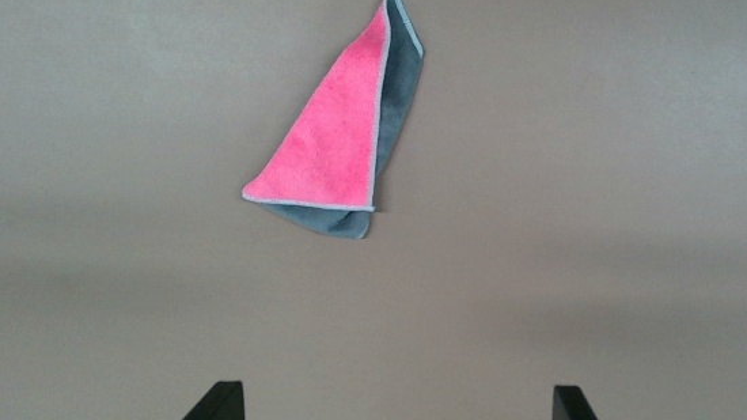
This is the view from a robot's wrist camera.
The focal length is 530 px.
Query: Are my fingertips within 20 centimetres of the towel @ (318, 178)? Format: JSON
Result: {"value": false}
